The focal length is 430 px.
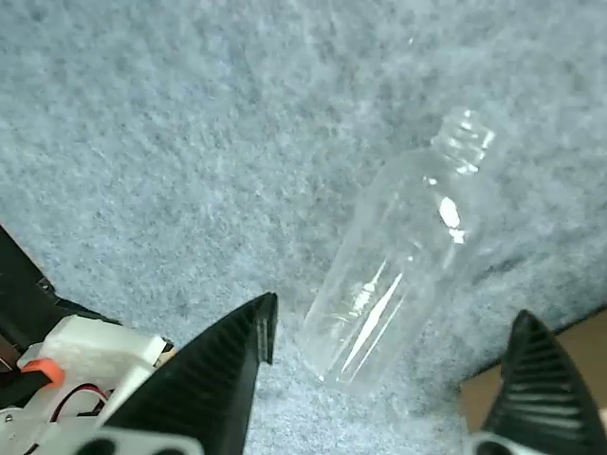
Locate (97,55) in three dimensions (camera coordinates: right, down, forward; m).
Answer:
(-0.077, -0.061, 0.153)

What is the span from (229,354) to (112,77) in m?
0.11

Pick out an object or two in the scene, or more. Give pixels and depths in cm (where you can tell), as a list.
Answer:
- box [590,349]: 16.8 cm
- clear bottle [397,251]

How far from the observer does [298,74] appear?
146 mm

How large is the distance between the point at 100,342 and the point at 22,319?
0.05 metres

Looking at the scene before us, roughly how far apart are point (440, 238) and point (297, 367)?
0.344 feet

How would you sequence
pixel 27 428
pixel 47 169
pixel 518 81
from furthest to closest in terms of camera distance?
pixel 27 428, pixel 47 169, pixel 518 81

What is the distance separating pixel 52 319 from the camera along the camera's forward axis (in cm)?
23.1

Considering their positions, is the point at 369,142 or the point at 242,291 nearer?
the point at 369,142

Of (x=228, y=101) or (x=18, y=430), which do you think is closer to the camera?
(x=228, y=101)

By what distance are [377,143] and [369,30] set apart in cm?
3.7

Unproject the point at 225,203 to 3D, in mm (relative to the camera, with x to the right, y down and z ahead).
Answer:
(-37, -10, 177)

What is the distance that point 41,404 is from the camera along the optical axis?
8.98 inches

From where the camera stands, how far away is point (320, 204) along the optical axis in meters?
0.17

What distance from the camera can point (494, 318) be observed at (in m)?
0.19

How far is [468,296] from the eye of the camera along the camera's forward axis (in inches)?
7.24

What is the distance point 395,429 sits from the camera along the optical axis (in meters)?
0.24

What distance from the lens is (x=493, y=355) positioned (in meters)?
0.20
